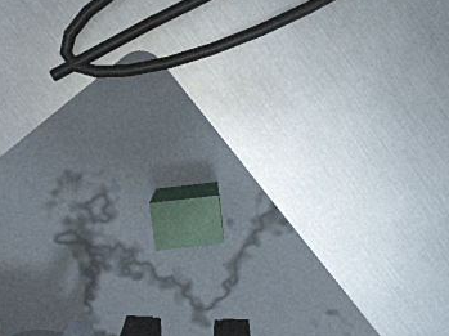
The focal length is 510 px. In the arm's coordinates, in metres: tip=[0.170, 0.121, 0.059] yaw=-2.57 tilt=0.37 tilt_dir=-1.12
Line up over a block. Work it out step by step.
Block: pixel (186, 216)
Going straight down, the gripper lands at: (197, 218)
Gap right in the picture ≈ -0.004 m
Gap up in the picture ≈ 0.000 m
Picture right, in the arm's axes = (cos(yaw), sin(yaw)) = (cos(-2.57), sin(-2.57)) = (-0.841, -0.541)
Picture up, in the arm's axes = (-sin(yaw), cos(yaw)) = (0.541, -0.841)
Move = gap right · picture right + gap up · picture up = -0.004 · (-0.841, -0.541) + 0.000 · (0.541, -0.841) = (0.003, 0.002) m
Target = tip + move = (0.170, 0.121) + (0.003, 0.002) = (0.173, 0.123) m
Length of the move = √(0.003² + 0.002²) = 0.004 m
Lined up before the move (within 0.02 m)? 0.004 < 0.02, so yes
